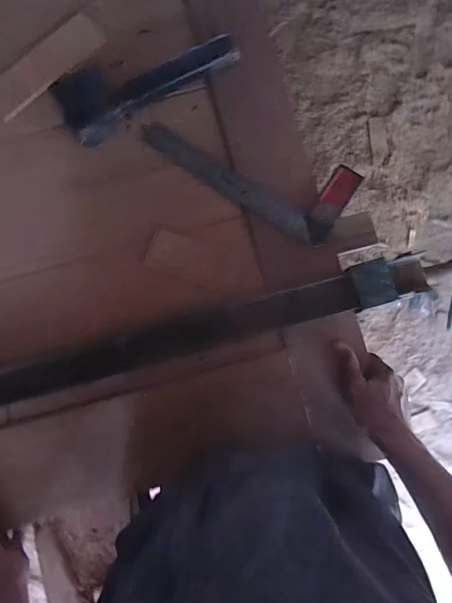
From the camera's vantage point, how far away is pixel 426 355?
1.28 metres

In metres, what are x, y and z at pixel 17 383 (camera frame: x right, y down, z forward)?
(-0.285, 0.112, 0.523)

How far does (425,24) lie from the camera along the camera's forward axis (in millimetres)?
1302

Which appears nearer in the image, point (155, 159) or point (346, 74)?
point (155, 159)

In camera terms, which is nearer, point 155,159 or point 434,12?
point 155,159

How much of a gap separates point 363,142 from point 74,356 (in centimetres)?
120.6

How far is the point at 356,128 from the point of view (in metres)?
1.31

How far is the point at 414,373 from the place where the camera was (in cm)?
126.1

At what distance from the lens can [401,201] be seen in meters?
1.30

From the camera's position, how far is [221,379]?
526 mm

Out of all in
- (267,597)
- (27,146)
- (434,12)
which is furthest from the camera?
(434,12)

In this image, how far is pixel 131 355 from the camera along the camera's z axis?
53.6cm

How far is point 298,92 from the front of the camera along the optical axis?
4.303ft

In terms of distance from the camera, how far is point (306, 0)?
130.0 cm

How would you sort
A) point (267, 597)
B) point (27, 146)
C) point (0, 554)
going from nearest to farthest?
point (267, 597), point (0, 554), point (27, 146)

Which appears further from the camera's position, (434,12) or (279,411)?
(434,12)

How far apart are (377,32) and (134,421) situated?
147.9cm

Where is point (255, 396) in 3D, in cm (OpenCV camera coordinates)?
(4.0, 12.9, 51.8)

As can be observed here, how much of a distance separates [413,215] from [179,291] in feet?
3.52

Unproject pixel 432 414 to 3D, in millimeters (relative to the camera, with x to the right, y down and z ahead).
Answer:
(677, 371, 1249)

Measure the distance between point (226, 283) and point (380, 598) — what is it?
37.7cm

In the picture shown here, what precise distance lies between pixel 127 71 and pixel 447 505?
66.3 centimetres

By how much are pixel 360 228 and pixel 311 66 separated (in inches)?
40.39
